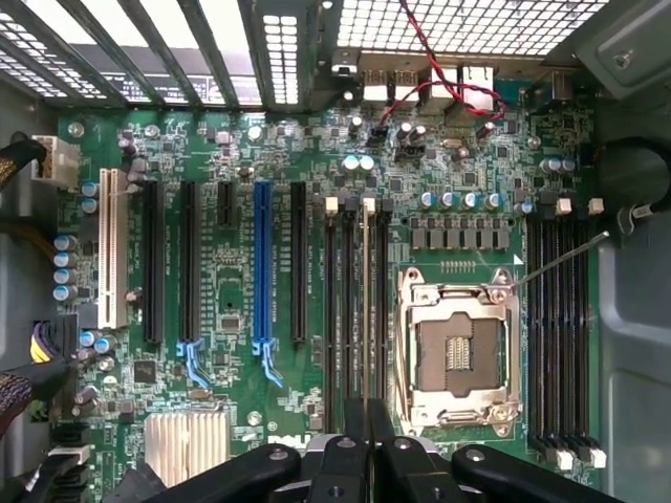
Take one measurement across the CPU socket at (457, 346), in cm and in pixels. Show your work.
Real size ≈ 8.3 cm
Endpoints: (457, 424), (458, 285)
Size in the image = √((458 - 457)² + (424 - 285)²) = 139 px
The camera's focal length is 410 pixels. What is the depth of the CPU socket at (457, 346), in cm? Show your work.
Distance from the camera = focal length · real size / size in the image = 410 · 8.3 / 139 = 24.5 cm
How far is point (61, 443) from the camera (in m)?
0.23
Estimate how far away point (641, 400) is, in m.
0.23
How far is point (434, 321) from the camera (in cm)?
24.7
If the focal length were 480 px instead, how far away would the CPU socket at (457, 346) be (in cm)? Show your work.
Distance from the camera = focal length · real size / size in the image = 480 · 8.3 / 139 = 28.7 cm
